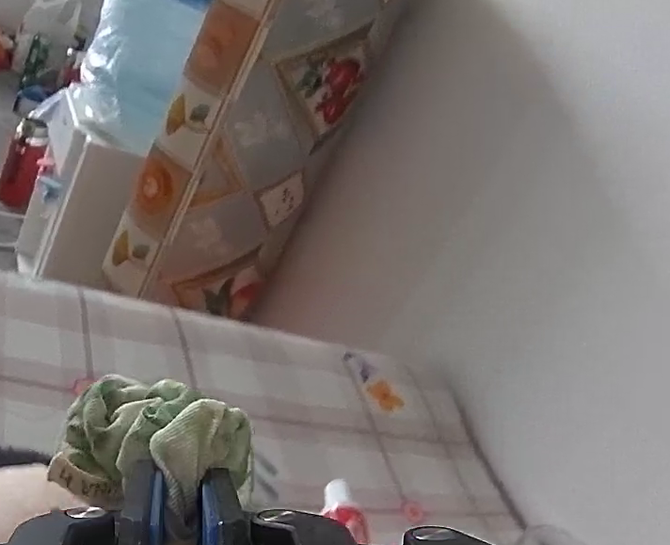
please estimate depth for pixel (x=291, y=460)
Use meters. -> approximately 0.439 m
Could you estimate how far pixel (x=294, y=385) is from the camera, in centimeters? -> approximately 50.4 cm
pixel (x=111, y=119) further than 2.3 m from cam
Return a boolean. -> false
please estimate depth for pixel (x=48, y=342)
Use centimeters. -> approximately 41.4 cm
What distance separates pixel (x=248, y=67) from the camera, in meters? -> approximately 0.712 m
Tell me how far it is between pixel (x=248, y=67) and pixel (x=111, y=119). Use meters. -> approximately 0.311 m
